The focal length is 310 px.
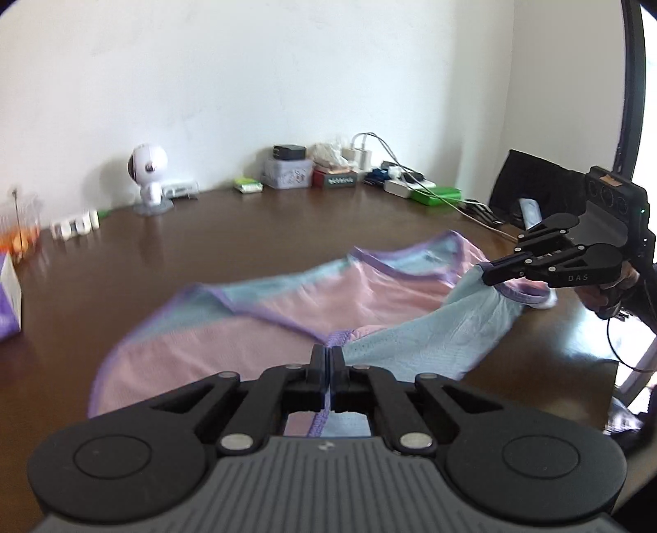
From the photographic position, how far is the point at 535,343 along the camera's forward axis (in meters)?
0.29

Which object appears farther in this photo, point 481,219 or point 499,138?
point 499,138

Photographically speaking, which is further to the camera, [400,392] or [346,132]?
[346,132]

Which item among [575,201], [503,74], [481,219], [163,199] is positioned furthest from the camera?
[503,74]

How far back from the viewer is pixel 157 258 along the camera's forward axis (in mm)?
370

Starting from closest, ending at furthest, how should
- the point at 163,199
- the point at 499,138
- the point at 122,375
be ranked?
1. the point at 122,375
2. the point at 163,199
3. the point at 499,138

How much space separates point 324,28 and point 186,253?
0.66m

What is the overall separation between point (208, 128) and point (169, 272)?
0.41 meters

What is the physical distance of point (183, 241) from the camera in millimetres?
419

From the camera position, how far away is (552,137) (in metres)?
1.04

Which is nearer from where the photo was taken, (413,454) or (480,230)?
(413,454)

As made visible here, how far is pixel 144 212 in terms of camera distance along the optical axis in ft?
1.65

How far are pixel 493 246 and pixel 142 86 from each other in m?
0.77

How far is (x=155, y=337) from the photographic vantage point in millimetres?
246

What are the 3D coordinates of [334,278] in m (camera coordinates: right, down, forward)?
(0.006, 0.001, 0.354)

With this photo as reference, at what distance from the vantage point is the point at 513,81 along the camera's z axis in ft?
3.51

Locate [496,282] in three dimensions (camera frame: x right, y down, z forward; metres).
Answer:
(0.187, 0.006, 0.307)

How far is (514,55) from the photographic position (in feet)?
3.29

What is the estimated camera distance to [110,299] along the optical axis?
0.28 m

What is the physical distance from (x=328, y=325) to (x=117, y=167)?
1.859 feet

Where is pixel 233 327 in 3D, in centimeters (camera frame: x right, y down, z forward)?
(-8.8, 4.7, 27.3)

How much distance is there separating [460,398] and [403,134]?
3.235ft

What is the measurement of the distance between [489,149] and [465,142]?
229 millimetres
